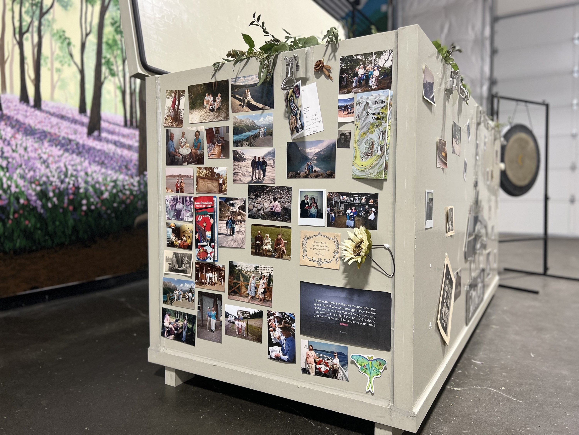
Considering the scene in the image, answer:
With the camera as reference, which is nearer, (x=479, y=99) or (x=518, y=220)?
(x=479, y=99)

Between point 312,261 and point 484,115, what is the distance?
179 centimetres

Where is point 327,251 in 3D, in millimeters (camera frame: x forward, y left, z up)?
(1413, -139, -122)

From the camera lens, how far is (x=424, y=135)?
1355mm

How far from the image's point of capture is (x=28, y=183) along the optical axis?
331cm

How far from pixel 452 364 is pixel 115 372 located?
5.55 feet

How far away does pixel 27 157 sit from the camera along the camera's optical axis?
332 centimetres

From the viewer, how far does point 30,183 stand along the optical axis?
3.33m

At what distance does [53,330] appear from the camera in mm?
2670

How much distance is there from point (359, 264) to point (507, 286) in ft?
10.4

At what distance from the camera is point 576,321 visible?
2.84 meters

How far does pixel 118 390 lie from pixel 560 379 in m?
2.15

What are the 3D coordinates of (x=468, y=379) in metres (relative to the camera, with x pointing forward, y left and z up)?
(1.93, -0.89, -0.80)

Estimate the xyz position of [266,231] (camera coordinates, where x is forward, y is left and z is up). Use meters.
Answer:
(1.53, 0.09, -0.05)

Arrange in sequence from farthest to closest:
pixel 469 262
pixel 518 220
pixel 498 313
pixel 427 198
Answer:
pixel 518 220
pixel 498 313
pixel 469 262
pixel 427 198

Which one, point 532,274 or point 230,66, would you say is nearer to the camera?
point 230,66

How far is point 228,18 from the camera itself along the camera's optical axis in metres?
2.07

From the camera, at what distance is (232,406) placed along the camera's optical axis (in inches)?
65.2

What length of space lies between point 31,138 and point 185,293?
258 cm

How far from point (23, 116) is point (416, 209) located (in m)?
3.45

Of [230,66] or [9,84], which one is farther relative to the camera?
[9,84]

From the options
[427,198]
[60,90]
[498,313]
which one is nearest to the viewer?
[427,198]

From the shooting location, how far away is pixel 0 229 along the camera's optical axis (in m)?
3.11
